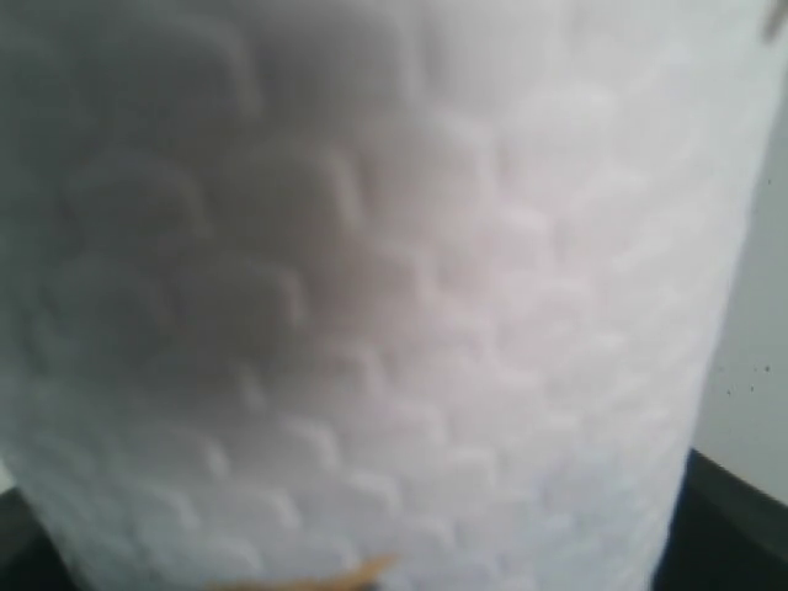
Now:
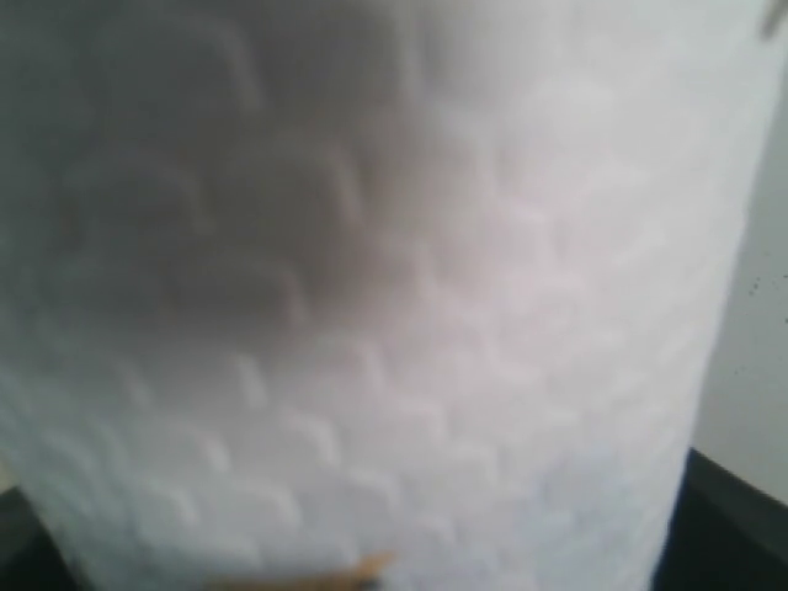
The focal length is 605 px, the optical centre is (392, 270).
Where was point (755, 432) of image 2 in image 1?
out of view
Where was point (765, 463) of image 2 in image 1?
out of view
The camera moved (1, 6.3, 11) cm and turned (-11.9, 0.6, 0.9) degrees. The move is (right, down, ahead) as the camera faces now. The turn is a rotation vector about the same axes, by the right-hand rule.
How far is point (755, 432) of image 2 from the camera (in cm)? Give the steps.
In image 1: out of view, so can't triangulate
Depth ≈ 34.9 cm
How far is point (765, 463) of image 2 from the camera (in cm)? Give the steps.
In image 1: out of view, so can't triangulate
Depth ≈ 35.1 cm
